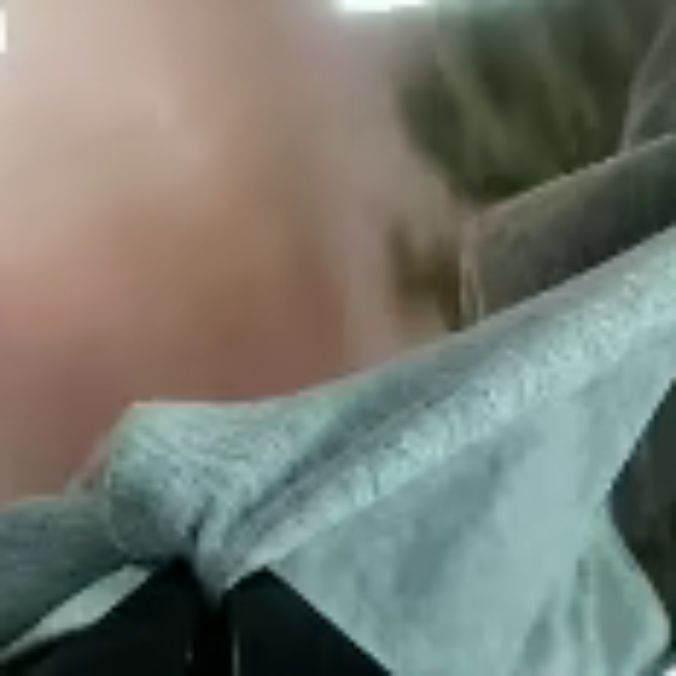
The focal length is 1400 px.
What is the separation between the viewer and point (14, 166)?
1.516ft

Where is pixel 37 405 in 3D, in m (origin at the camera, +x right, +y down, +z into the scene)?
(-0.100, 0.022, 0.462)

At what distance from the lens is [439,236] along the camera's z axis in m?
0.60

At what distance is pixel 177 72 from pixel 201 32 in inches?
0.77

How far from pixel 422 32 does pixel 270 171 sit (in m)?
0.11

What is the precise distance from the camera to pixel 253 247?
532 mm

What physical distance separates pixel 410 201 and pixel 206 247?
11.2 cm

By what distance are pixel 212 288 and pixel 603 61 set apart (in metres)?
0.26

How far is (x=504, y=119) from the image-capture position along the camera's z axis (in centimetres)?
63.4

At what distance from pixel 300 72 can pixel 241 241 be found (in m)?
0.07

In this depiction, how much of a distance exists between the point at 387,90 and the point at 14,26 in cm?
17.8

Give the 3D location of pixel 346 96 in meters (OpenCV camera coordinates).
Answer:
(0.003, -0.097, 0.570)

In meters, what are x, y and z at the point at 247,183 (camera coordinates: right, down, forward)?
(-0.034, -0.059, 0.532)

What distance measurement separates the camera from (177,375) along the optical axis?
0.50 meters

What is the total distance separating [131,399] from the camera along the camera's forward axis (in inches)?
19.20

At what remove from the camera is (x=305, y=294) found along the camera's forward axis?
1.801 ft

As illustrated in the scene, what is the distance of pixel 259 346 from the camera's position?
20.86 inches

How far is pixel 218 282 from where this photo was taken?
519 millimetres
